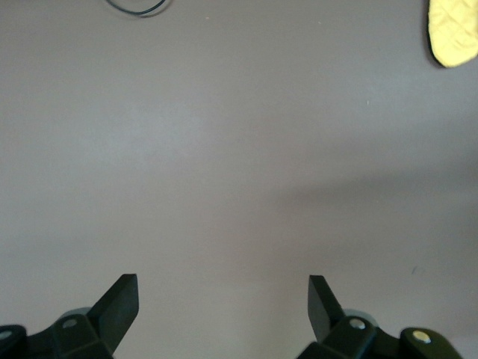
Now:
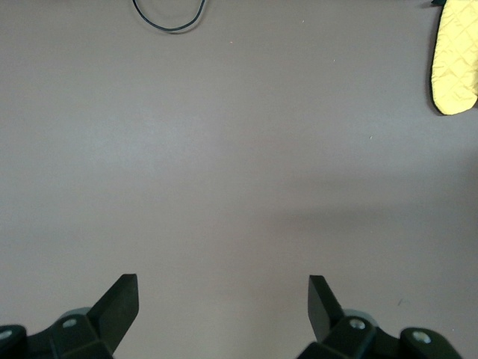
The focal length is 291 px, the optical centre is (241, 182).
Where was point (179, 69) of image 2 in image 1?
[156, 55]
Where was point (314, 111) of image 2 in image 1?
[304, 81]
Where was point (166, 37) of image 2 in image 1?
[137, 21]
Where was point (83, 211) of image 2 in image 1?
[81, 213]
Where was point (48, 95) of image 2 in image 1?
[27, 99]
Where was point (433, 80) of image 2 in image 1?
[431, 30]
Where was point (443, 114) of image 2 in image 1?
[444, 66]
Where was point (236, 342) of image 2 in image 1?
[250, 326]
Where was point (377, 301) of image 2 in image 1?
[390, 271]
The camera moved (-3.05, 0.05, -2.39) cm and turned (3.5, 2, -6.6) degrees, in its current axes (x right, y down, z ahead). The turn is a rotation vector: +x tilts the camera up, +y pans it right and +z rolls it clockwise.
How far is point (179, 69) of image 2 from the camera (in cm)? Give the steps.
In image 1: (156, 55)
Lens distortion: small
Corrected for the turn = (156, 55) rotated by (-3.5, -2, 6.6) degrees = (161, 65)
Shift in x = 161 − 179 = -18 px
Pixels from centre = 161 − 241 = -80 px
Depth = (focal length × move right − pixels from centre × move ahead) / shift = (291 × (-3.05) − (-80) × (-2.39)) / (-18) = (-887.55 − 191.2) / (-18) = -1078.75 / (-18) = 59.9 cm
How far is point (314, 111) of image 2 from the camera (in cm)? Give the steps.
In image 1: (304, 81)
Lens distortion: small
Corrected for the turn = (304, 81) rotated by (-3.5, -2, 6.6) degrees = (302, 108)
Shift in x = 302 − 314 = -12 px
Pixels from centre = 302 − 241 = 61 px
Depth = (focal length × move right − pixels from centre × move ahead) / shift = (291 × (-3.05) − 61 × (-2.39)) / (-12) = (-887.55 − (-145.79)) / (-12) = -741.76 / (-12) = 61.8 cm
